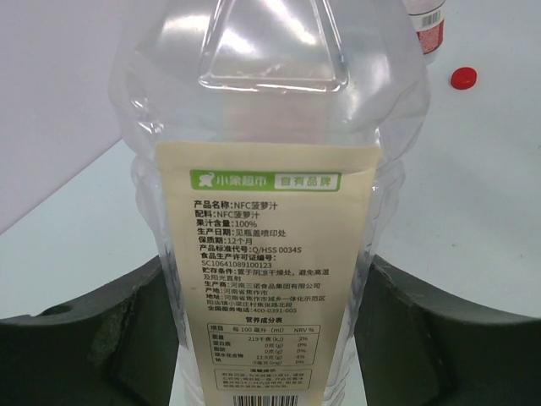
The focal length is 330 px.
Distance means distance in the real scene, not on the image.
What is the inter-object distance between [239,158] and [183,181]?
0.051ft

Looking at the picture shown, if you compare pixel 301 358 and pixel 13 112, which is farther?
pixel 13 112

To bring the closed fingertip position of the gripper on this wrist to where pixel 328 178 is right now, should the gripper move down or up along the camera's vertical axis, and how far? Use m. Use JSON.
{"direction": "up", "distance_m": 0.024}

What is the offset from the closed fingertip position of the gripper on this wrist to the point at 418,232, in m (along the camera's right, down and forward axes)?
(0.180, 0.015, 0.255)

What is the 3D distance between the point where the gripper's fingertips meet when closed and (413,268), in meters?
0.30

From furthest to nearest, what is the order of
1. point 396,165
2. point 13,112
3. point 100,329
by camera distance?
point 13,112 → point 396,165 → point 100,329

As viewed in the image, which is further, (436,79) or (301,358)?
(436,79)

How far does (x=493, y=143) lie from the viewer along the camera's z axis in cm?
41.8

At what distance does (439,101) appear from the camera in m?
0.47

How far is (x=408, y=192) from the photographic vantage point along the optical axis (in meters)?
0.43

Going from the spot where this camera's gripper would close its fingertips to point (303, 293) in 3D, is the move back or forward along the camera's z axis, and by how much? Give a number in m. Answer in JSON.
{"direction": "back", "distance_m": 0.050}

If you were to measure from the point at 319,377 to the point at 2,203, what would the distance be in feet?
2.58

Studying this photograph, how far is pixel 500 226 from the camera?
0.38m

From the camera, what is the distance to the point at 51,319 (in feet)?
0.20

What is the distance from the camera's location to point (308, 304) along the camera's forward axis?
102 mm

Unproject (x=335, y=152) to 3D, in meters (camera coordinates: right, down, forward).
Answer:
(0.015, -0.013, 0.080)

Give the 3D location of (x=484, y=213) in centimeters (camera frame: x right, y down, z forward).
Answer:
(25.0, 0.9, 38.7)

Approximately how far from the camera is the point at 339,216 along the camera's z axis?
8.8 centimetres

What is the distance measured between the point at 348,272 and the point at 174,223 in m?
0.05

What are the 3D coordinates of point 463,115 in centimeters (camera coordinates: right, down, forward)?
(26.1, -12.4, 45.0)

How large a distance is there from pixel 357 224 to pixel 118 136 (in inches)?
28.24

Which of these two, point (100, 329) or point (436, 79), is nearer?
point (100, 329)

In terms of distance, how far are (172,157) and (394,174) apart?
0.42m

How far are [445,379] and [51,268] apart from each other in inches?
27.92

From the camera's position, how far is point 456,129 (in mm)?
444

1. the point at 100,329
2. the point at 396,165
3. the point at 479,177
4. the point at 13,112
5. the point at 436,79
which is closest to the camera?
the point at 100,329

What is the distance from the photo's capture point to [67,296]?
0.56 meters
